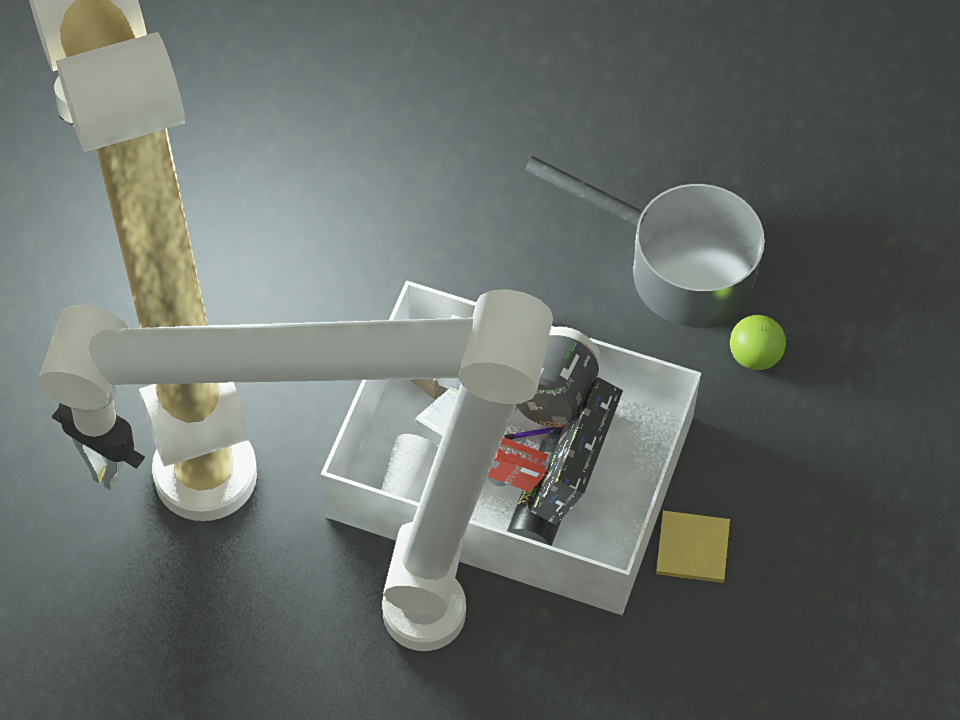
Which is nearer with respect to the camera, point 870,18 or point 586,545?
point 586,545

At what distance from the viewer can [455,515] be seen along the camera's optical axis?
2.624 metres

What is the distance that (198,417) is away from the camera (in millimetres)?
2842

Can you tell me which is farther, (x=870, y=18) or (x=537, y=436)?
(x=870, y=18)

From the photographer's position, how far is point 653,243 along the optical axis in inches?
126.91

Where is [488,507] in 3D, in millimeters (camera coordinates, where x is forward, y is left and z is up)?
(3019, -11, -189)

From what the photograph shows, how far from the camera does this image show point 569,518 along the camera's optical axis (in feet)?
9.884

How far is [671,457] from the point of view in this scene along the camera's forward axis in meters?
2.936

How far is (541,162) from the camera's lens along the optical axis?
314.5 centimetres

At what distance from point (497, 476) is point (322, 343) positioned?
610 millimetres

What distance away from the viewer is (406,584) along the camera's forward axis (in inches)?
109.43

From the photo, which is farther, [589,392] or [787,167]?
[787,167]

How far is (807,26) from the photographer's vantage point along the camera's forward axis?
342.0 centimetres

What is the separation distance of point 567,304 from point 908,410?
475mm

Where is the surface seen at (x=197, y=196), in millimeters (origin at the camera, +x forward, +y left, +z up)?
(3258, 391, 226)

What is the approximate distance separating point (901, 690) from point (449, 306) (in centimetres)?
75.2

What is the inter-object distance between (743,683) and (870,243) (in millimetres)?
682

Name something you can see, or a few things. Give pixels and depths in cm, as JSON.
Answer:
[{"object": "pot", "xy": [683, 247], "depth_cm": 322.1}, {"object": "tile", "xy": [693, 546], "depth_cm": 298.8}]
